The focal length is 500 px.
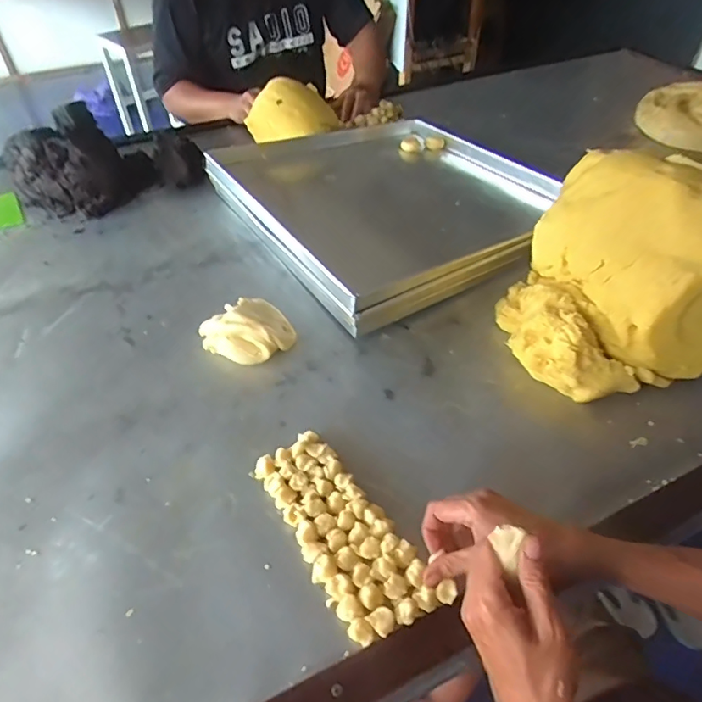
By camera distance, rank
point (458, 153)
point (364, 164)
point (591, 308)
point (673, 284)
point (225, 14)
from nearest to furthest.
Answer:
point (673, 284) < point (591, 308) < point (364, 164) < point (458, 153) < point (225, 14)

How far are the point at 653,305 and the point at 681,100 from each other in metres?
0.768

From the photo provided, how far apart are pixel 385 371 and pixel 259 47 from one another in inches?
41.54

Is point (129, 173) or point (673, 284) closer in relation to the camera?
point (673, 284)

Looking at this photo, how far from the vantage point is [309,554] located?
0.482 meters

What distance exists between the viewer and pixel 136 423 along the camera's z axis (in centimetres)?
60.2

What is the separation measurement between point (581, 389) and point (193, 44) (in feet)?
4.033

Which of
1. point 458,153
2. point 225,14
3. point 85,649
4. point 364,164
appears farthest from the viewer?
point 225,14

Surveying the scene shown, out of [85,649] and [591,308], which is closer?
[85,649]

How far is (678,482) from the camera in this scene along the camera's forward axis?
53.9 cm

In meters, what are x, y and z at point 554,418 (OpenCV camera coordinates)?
(0.243, 0.081, 0.601)

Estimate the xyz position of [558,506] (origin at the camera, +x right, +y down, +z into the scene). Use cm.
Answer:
(22.4, 16.8, 54.4)

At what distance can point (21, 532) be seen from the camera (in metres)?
0.509

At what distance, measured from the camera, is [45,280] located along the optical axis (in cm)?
79.0

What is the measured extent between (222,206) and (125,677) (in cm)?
74.5

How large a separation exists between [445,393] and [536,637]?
1.063 ft

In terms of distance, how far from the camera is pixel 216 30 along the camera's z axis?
48.54 inches

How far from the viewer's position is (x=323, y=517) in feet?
1.642

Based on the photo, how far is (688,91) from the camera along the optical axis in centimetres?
103.0

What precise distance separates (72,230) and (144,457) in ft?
1.698

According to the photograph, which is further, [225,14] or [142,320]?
[225,14]

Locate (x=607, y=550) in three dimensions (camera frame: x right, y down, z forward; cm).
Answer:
(21.6, 16.8, 42.3)

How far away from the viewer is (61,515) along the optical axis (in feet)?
1.717
